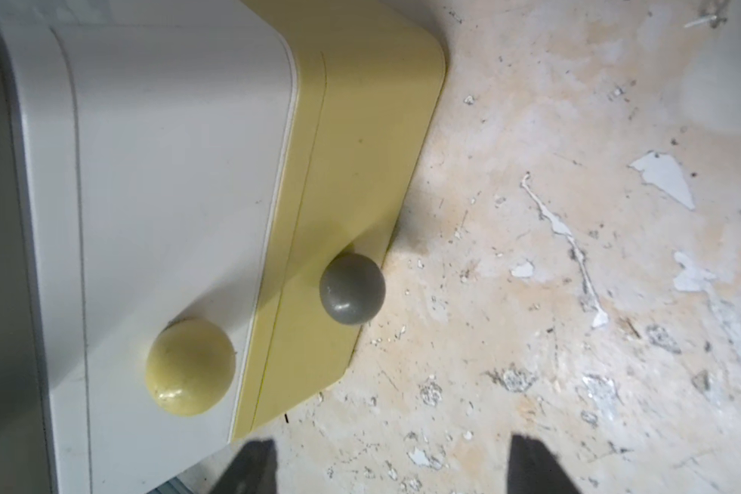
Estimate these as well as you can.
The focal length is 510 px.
Input: Which direction, as seen by the camera, would carry the grey knob at column 351, row 287 away from the yellow knob at column 190, row 365 rather than toward it: right or left?
Output: right
Input: If the gripper moved a little to the right in this view, would it get closer to the yellow knob at column 190, row 365?
Output: no
